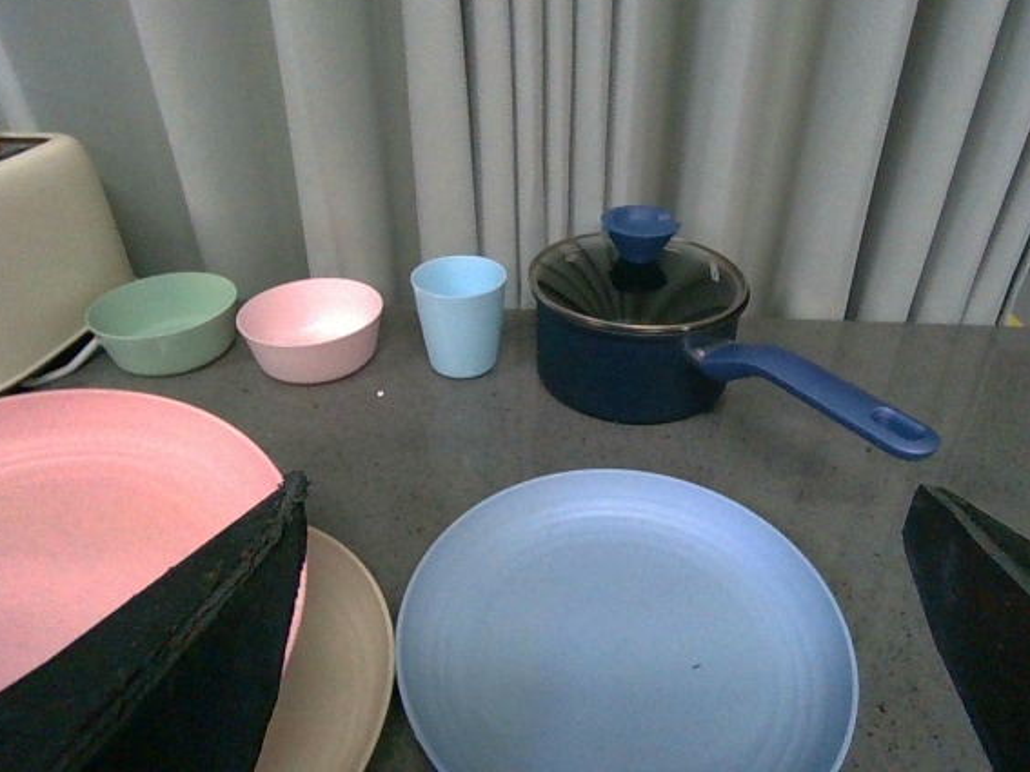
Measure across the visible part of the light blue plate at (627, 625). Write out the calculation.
Physical size ~ 22.0 cm
Edge pixels: (398, 620), (843, 620)
Size in pixels = 843 - 398 = 445 px
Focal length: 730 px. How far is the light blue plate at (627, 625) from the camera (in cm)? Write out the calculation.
Depth = focal length * physical size / size in pixels = 730 * 22.0 / 445 = 36.1 cm
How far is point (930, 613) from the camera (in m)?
0.094
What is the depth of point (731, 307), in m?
0.520
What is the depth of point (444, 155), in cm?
61.7
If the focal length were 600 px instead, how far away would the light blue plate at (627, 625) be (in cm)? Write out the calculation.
Depth = focal length * physical size / size in pixels = 600 * 22.0 / 445 = 29.7 cm
